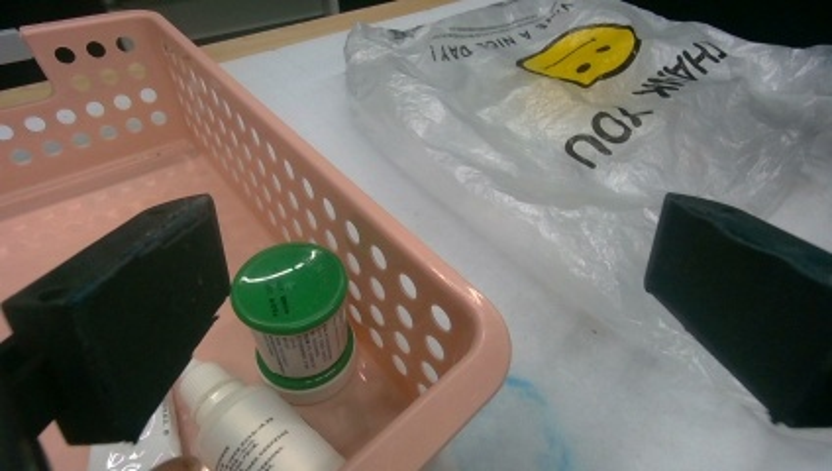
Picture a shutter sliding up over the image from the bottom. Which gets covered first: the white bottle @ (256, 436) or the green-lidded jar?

the white bottle

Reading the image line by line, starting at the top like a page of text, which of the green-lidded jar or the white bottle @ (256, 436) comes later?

the white bottle

